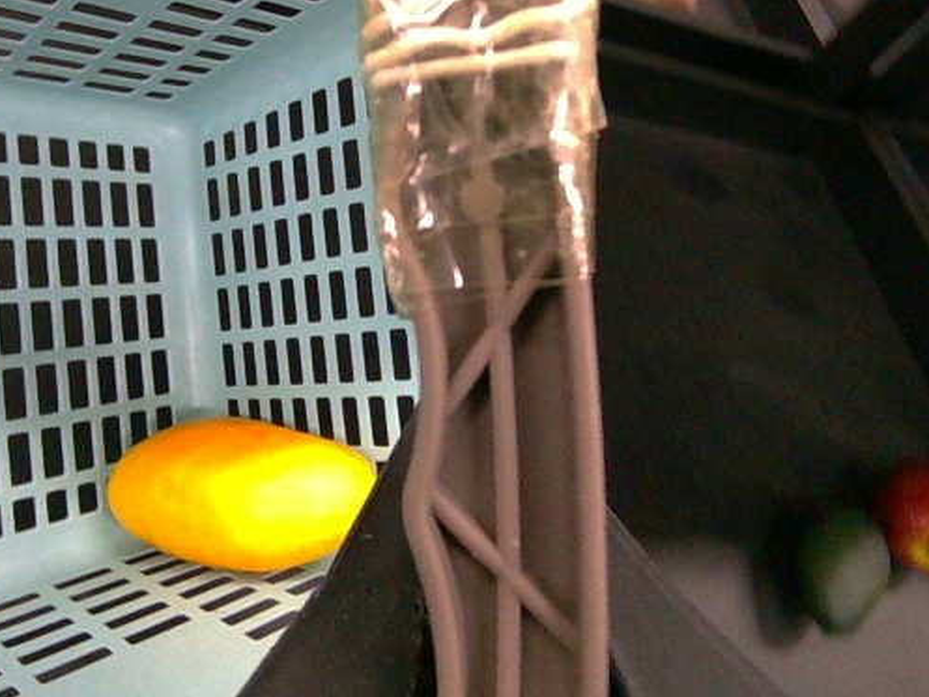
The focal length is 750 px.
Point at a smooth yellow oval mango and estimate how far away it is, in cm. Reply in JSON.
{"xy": [234, 494], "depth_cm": 27.2}
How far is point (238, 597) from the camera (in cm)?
28.0
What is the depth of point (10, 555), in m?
0.296
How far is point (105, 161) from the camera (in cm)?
34.3
